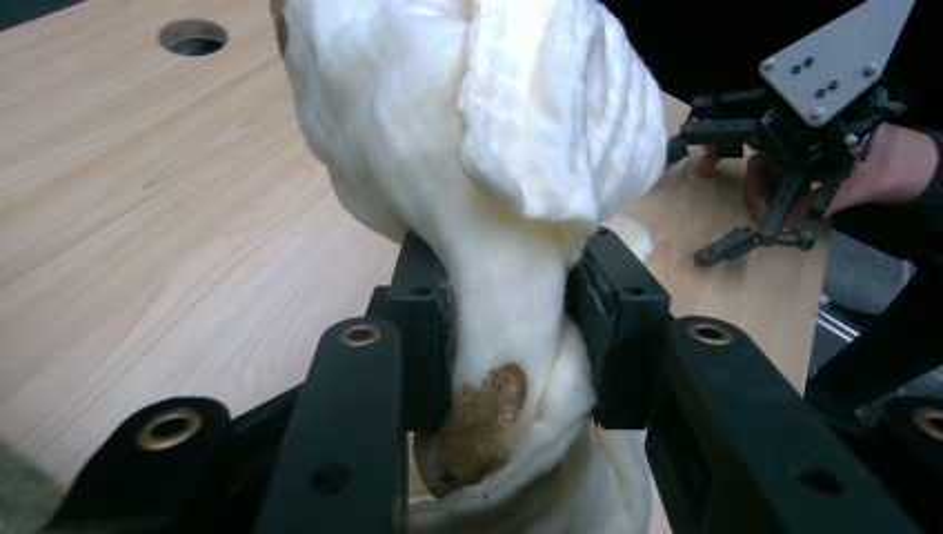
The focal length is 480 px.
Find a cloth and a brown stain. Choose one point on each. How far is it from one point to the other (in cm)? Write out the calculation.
Cloth: pixel (479, 107), depth ≈ 8.1 cm
Brown stain: pixel (463, 450), depth ≈ 8.5 cm
Offset across the image ≈ 5.9 cm
Depth offset = 8.5 - 8.1 = 0.4 cm
Total distance = √(offset across the image² + depth offset²) = √(5.9² + 0.4²) = 5.9 cm
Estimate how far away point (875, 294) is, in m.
1.433
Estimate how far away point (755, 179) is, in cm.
38.5
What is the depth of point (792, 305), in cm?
35.1
